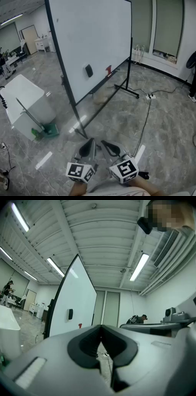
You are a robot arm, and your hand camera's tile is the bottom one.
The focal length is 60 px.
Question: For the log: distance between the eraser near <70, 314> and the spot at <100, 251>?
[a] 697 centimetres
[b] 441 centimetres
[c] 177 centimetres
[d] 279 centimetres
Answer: [c] 177 centimetres

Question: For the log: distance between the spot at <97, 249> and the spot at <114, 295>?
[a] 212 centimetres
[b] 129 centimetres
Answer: [a] 212 centimetres

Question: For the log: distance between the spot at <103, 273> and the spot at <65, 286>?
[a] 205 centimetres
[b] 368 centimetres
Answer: [a] 205 centimetres

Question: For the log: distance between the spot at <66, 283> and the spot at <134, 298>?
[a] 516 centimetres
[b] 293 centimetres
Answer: [b] 293 centimetres

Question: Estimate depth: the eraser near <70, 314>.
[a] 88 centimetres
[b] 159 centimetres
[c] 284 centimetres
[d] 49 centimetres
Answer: [d] 49 centimetres

